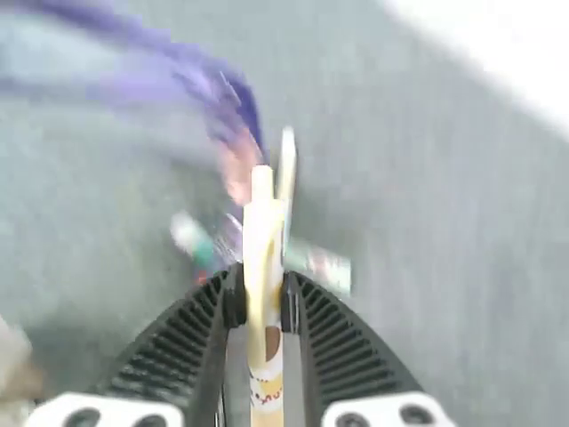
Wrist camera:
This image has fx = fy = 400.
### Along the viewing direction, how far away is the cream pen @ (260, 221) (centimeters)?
11.4 centimeters

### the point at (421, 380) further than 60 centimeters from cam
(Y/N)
N

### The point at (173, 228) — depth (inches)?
13.0 inches

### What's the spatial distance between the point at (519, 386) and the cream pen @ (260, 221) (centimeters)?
28.3 centimeters

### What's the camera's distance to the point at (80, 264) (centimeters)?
30.8 centimeters

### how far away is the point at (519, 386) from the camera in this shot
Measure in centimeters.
29.6 centimeters

